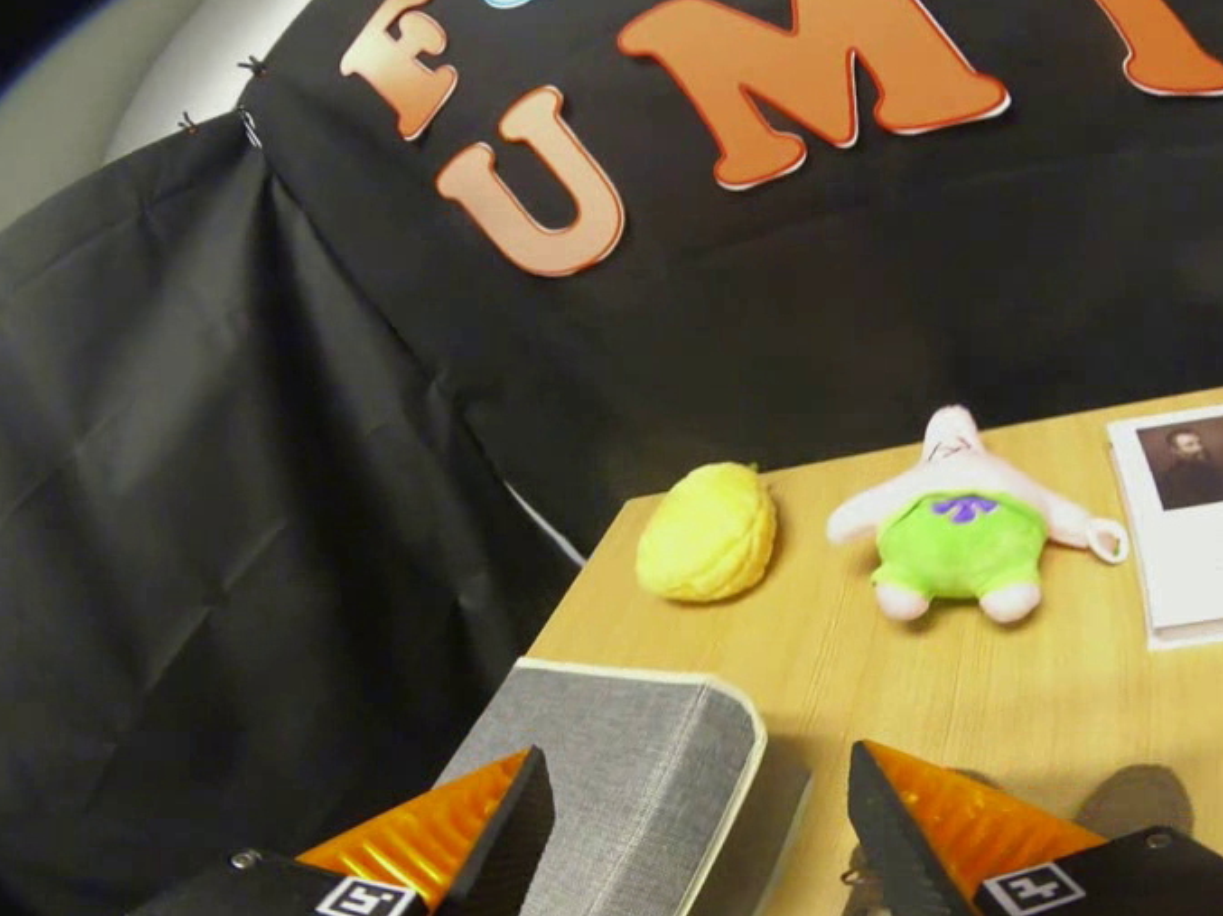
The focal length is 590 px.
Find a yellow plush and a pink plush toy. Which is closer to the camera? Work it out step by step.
Yellow plush: at (709, 530), depth: about 61.5 cm
Pink plush toy: at (970, 524), depth: about 42.4 cm
Compare the depths: 42.4 < 61.5
Closer: pink plush toy
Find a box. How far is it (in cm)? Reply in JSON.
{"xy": [625, 830], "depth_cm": 26.4}
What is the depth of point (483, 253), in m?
0.839
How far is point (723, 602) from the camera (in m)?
0.655
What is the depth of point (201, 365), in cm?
74.1
